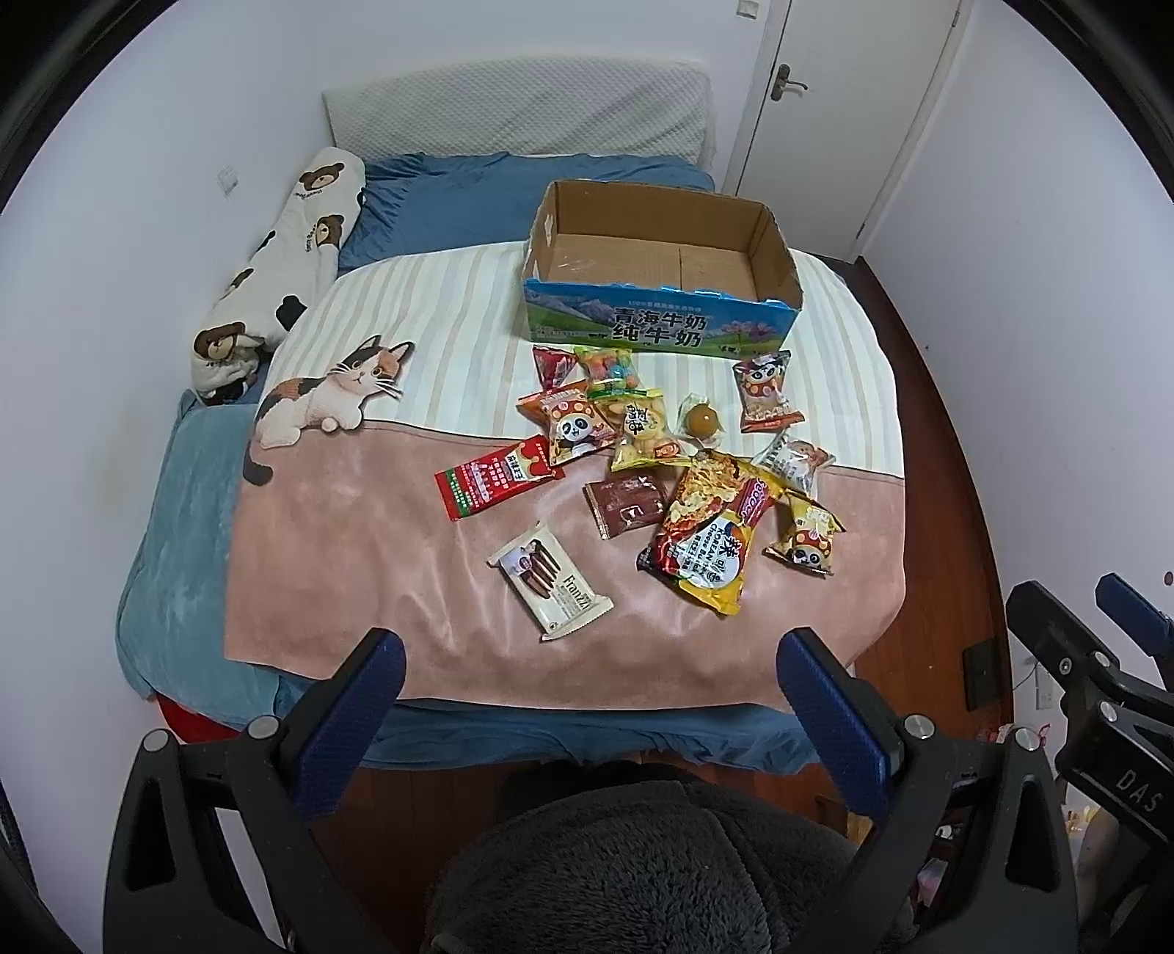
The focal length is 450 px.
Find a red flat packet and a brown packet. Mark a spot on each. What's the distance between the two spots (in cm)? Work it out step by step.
Red flat packet: pixel (496, 478), depth ≈ 51.5 cm
Brown packet: pixel (628, 503), depth ≈ 52.0 cm
Gap across the image ≈ 15.5 cm
Depth gap = 52.0 - 51.5 = 0.5 cm
Straight-line distance = sqrt(gap across the image^2 + depth gap^2) = sqrt(15.5^2 + 0.5^2) = 15.5 cm
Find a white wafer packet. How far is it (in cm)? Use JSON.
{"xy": [551, 580], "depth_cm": 47.6}
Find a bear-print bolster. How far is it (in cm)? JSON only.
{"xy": [287, 257], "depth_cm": 95.3}
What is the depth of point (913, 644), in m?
1.323
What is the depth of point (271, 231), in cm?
98.1
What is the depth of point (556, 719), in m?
0.643
